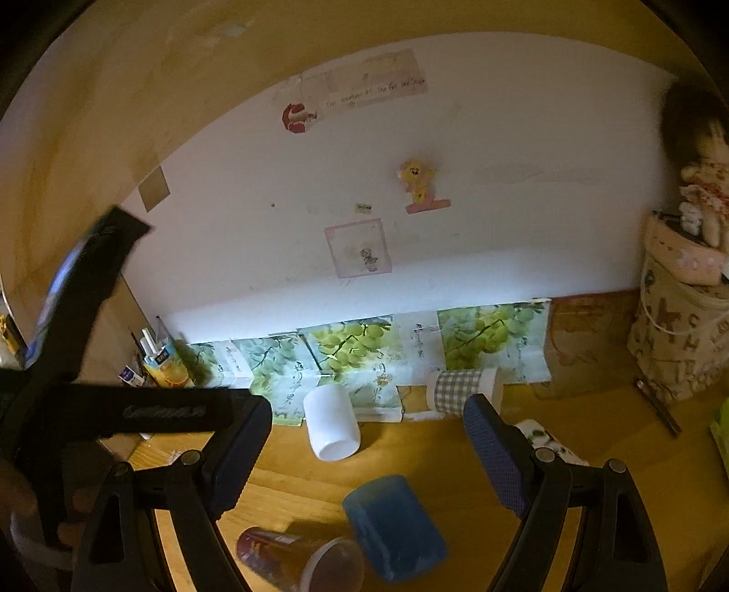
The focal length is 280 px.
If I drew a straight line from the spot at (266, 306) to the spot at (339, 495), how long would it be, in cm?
About 29.2 cm.
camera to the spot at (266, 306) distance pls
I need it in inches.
About 16.4 in.
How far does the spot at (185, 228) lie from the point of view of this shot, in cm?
About 36.2 cm.
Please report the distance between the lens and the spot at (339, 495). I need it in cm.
About 28.4 cm.
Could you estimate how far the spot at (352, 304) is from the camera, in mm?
About 385 mm.
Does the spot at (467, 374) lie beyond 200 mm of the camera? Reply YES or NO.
YES.
